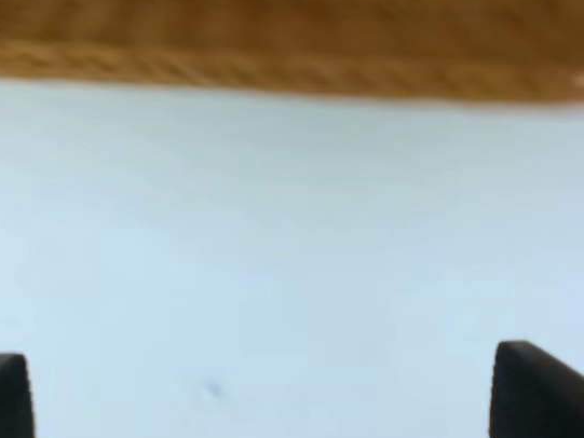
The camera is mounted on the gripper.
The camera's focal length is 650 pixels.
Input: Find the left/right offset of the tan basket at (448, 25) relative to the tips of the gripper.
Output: right: 7.6 centimetres
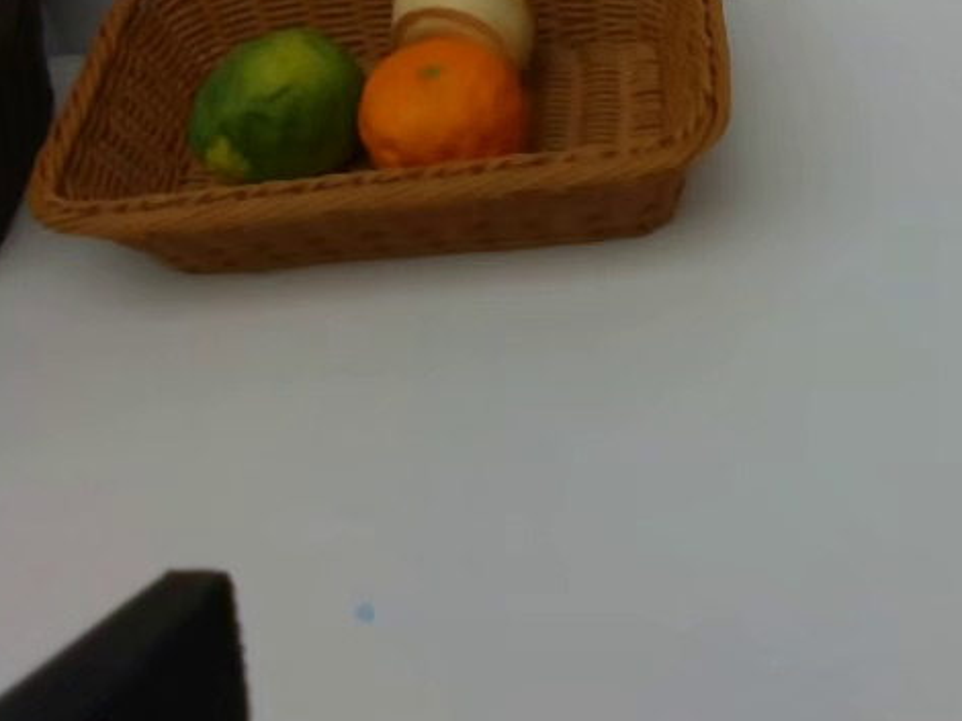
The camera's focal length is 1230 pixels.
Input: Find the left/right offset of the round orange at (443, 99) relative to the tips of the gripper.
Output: left: 8.4 centimetres
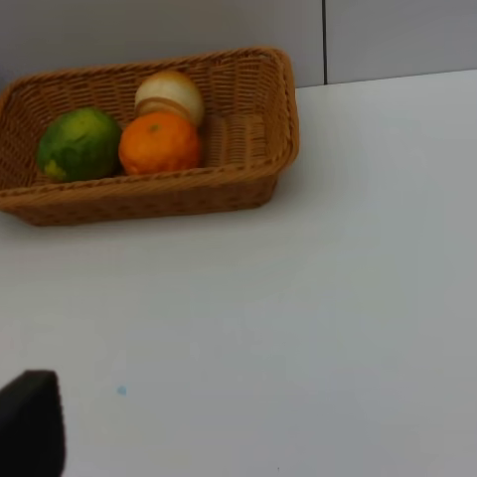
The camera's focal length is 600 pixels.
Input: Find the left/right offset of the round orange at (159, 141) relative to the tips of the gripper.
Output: left: 8.4 centimetres
